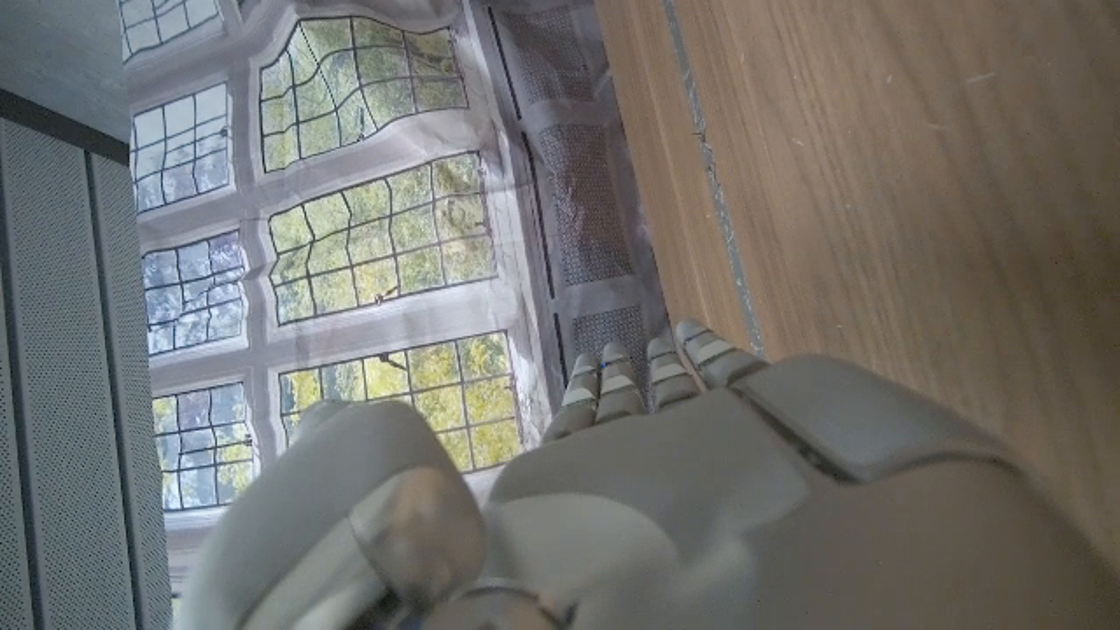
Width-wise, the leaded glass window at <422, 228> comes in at 159mm.
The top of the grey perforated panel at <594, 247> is 113mm above the work surface.
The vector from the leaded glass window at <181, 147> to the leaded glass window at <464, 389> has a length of 608mm.
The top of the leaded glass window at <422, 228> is 525mm above the work surface.
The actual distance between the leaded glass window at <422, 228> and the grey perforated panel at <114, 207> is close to 1340mm.
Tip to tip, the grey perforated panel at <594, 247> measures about 201mm.
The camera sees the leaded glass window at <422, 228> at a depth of 521mm.
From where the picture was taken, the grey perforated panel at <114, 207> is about 1178mm away.
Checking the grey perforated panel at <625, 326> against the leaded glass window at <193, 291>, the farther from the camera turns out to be the leaded glass window.
